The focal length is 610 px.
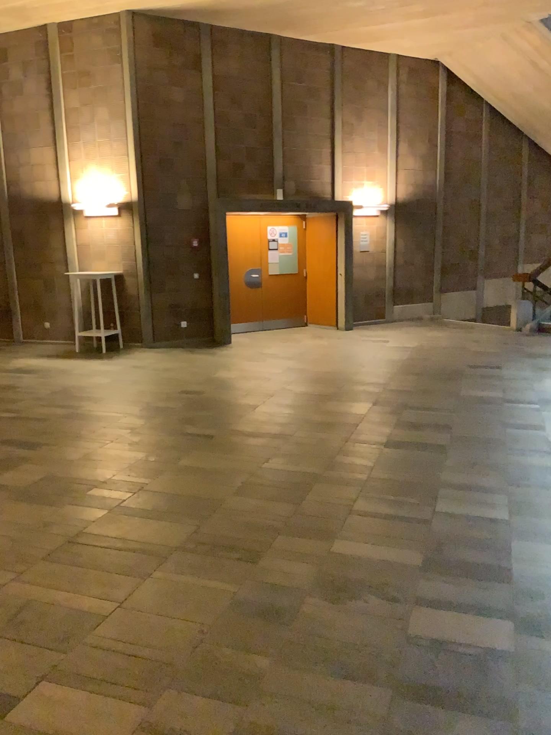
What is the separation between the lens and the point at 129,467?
4250mm

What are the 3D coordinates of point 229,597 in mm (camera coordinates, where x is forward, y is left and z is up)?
(2686, 196, -1044)

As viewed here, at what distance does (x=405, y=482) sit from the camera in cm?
392

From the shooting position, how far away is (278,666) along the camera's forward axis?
224 centimetres

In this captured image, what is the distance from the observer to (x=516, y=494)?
369cm

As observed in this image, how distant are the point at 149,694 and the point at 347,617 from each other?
847mm

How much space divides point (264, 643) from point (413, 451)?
2.42m

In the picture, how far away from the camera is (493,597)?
264cm

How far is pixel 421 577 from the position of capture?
2.82 m

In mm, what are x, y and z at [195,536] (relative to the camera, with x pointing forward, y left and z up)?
(3248, 421, -943)

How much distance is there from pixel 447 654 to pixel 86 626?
4.69 feet

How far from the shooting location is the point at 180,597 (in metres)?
2.69

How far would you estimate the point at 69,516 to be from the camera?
351cm

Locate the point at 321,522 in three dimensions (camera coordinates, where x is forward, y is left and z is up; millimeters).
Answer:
(3395, -262, -906)

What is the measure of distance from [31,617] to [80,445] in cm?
227

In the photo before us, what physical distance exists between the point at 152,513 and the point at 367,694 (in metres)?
1.79

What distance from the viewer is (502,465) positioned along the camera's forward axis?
417 cm
